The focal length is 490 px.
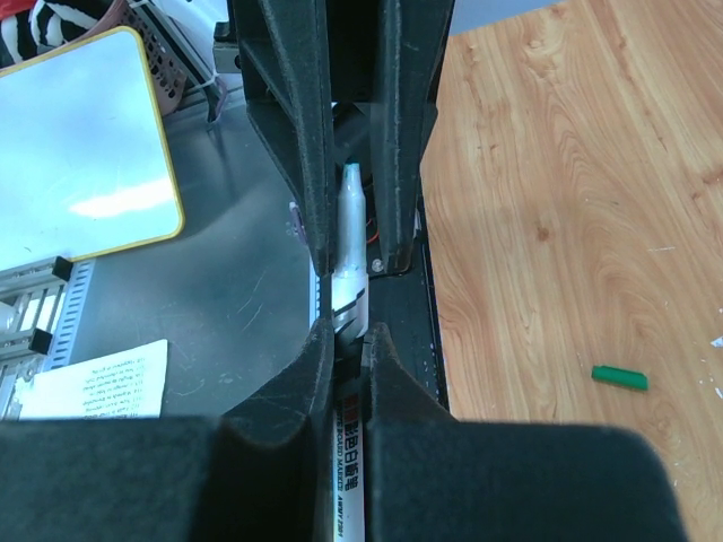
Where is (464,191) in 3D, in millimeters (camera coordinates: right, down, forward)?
(115, -89, 536)

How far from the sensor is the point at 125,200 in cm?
65.7

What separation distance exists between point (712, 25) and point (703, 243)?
0.283 m

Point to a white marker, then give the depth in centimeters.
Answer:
[350,242], 12.6 centimeters

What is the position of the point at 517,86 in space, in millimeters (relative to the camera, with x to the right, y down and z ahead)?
(191, -224, 580)

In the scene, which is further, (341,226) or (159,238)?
(159,238)

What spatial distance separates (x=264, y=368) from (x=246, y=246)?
0.166 m

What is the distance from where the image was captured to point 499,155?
54.2cm

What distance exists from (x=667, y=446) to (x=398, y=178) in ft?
1.202

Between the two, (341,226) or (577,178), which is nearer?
(341,226)

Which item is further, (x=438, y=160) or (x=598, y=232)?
(x=438, y=160)

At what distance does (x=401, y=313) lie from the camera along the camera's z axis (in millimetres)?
491

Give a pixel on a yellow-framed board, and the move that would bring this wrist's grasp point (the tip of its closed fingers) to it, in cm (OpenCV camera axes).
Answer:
(64, 148), offset (-40.3, -18.7, 52.0)

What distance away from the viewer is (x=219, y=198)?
66.7 cm

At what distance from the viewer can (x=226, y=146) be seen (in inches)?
28.18

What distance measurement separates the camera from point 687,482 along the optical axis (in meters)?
0.347

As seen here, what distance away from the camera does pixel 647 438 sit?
1.208 ft

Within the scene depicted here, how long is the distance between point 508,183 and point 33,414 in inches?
24.31

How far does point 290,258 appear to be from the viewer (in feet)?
1.880
